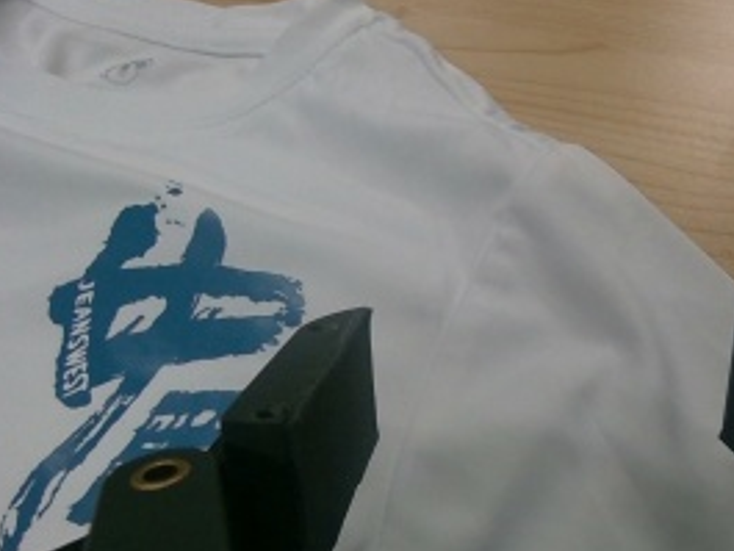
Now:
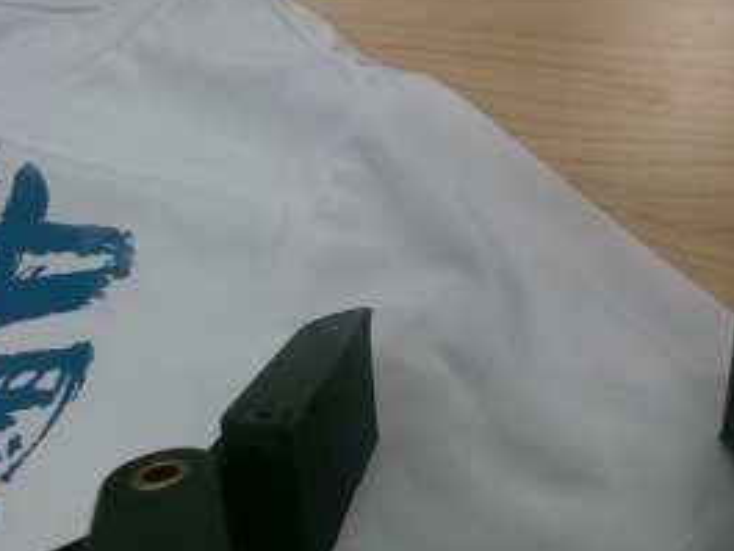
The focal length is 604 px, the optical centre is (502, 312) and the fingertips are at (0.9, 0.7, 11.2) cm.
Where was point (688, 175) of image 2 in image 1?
out of view
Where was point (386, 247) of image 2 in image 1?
[546, 317]
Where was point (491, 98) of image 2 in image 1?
[624, 163]
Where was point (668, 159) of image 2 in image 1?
out of view
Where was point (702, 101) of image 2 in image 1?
out of view
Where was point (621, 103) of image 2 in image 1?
out of view
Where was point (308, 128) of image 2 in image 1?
[466, 190]
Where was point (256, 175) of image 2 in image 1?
[416, 234]
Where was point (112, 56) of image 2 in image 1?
[274, 105]
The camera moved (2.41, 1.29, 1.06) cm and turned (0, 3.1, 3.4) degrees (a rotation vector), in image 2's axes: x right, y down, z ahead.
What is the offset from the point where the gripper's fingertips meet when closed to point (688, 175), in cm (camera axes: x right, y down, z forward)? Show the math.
In image 1: out of view, so can't triangulate
Depth by eye ≈ 13.8 cm
Right of the camera = (x - centre x) * depth / focal length = (688 - 502) * 13.8 / 604 = 4.2 cm
Down from the camera = (y - centre y) * depth / focal length = (175 - 312) * 13.8 / 604 = -3.1 cm
Offset = (right, down, depth) - fingertips = (4.2, -3.1, 13.8) - (0.9, 0.7, 11.2) = (3.3, -3.8, 2.6) cm
If I closed now, would that point be between the fingertips? no
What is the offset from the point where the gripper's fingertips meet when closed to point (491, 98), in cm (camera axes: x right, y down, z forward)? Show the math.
In image 1: (624, 163)
Lens distortion: small
Without the rotation = (624, 163) rotated by (0, -3.1, -3.4) degrees = (581, 158)
Parallax in x = 581 - 491 = 90 px
Pixels from centre = 581 - 502 = 79 px
Depth = (focal length * move right - pixels from centre * move ahead) / parallax = (604 * 2.41 - 79 * 1.06) / 90 = (1455.64 - 83.74) / 90 = 1371.9 / 90 = 15.2 cm
Right of the camera = (x - centre x) * depth / focal length = (491 - 502) * 15.2 / 604 = -0.3 cm
Down from the camera = (y - centre y) * depth / focal length = (98 - 312) * 15.2 / 604 = -5.4 cm
Offset = (right, down, depth) - fingertips = (-0.3, -5.4, 15.2) - (0.9, 0.7, 11.2) = (-1.2, -6.1, 4.0) cm
If I closed now, would that point be between the fingertips? no
